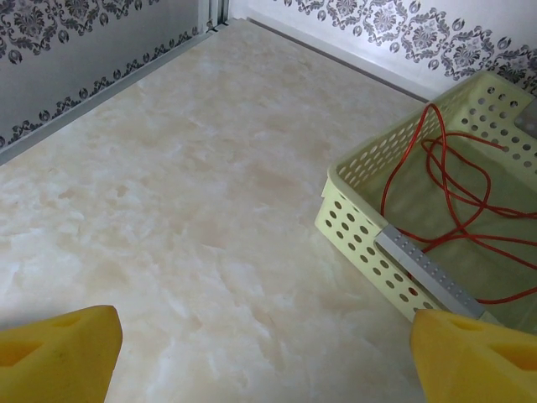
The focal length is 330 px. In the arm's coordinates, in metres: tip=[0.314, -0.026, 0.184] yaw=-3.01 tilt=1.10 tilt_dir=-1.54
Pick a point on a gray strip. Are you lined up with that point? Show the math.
Gray strip: at (396, 243)
Spot straight below the gripper: (217, 396)
Offset right in the image ~ 0.109 m
Offset up in the image ~ 0.085 m
Image right, in the arm's axes = (cos(yaw), sin(yaw)) = (cos(-3.01), sin(-3.01)) = (-0.991, -0.131)
Image up, in the arm's axes = (-sin(yaw), cos(yaw)) = (0.131, -0.991)
Move = offset right * image right + offset up * image up = 0.109 * (-0.991, -0.131) + 0.085 * (0.131, -0.991) = (-0.097, -0.099) m
Goal = tip + move = (0.314, -0.026) + (-0.097, -0.099) = (0.217, -0.125) m
Distance to move = sqrt((-0.097)**2 + (-0.099)**2) = 0.139 m
Lined up (within 0.02 m)? 0.139 >= 0.02, so no
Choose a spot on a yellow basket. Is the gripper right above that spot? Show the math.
Yellow basket: at (459, 272)
Spot straight below the gripper: (217, 396)
Offset right in the image ~ 0.222 m
Offset up in the image ~ 0.107 m
Image right, in the arm's axes = (cos(yaw), sin(yaw)) = (cos(-3.01), sin(-3.01)) = (-0.991, -0.131)
Image up, in the arm's axes = (-sin(yaw), cos(yaw)) = (0.131, -0.991)
Move = offset right * image right + offset up * image up = 0.222 * (-0.991, -0.131) + 0.107 * (0.131, -0.991) = (-0.206, -0.135) m
Goal = tip + move = (0.314, -0.026) + (-0.206, -0.135) = (0.108, -0.161) m
Distance to move = sqrt((-0.206)**2 + (-0.135)**2) = 0.246 m
Lined up (within 0.02 m)? 0.246 >= 0.02, so no
